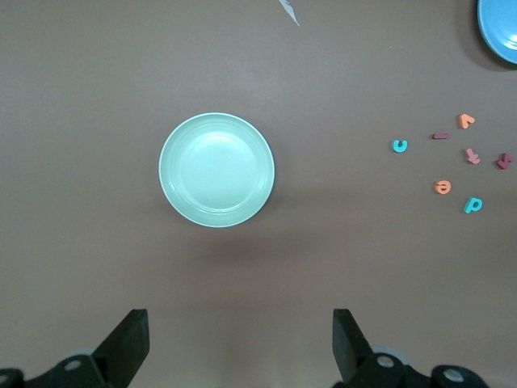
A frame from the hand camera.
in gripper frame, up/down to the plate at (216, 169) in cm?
up by 7.7

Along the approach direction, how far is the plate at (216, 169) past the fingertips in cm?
40.2

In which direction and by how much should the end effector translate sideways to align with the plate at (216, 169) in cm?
left by 7.0

